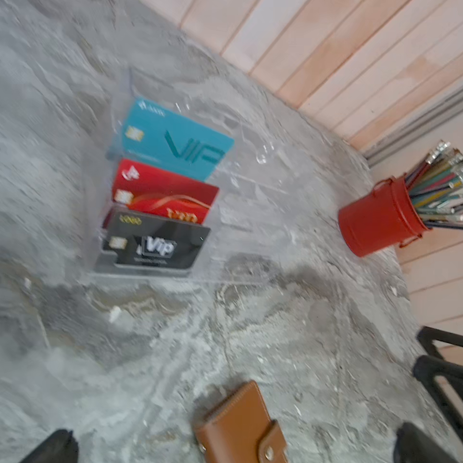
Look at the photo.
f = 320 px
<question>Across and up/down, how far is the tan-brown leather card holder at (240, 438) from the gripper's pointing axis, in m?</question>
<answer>0.008m right / 0.153m down</answer>
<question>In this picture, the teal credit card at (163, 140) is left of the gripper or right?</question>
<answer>Left</answer>
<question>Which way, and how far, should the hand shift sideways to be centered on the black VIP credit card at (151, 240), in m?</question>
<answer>0.063m left</answer>
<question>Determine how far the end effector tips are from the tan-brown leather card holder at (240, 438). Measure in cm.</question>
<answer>19.0cm</answer>
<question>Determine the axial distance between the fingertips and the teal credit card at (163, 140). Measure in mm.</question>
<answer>191mm</answer>
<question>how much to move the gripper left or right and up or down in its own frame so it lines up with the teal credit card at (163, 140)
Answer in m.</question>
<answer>0.049m left / 0.054m up</answer>
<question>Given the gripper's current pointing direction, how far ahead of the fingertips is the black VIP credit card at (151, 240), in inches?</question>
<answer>6.9in</answer>
